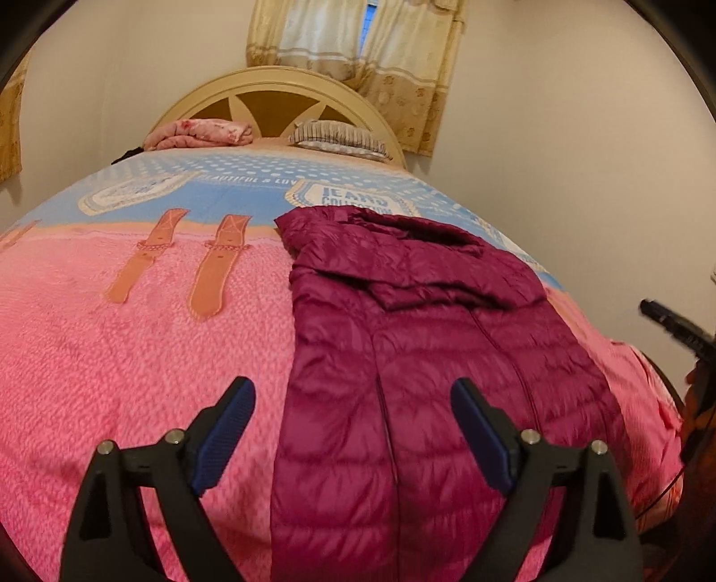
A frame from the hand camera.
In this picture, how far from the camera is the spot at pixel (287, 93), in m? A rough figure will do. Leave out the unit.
1.27
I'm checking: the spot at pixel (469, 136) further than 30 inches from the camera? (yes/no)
Yes.
